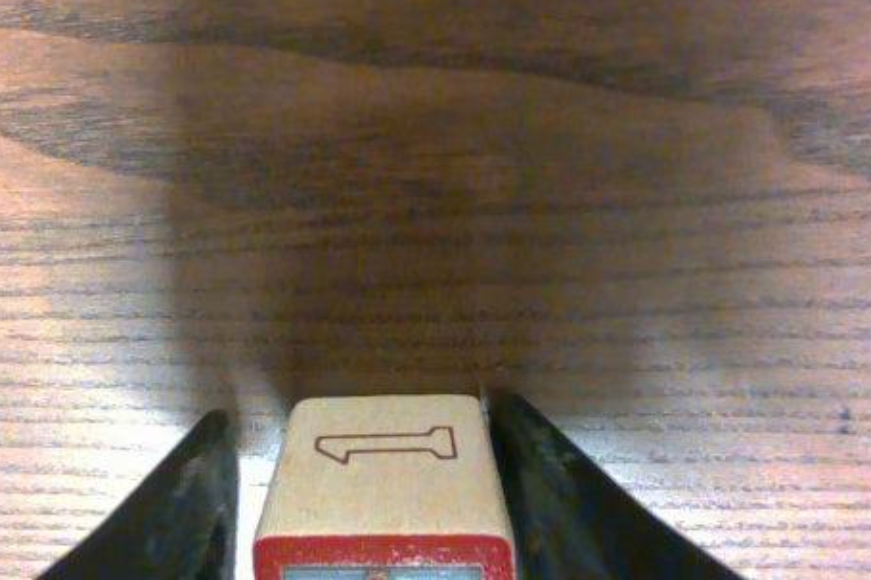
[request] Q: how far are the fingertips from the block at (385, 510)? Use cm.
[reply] approx 2.1 cm
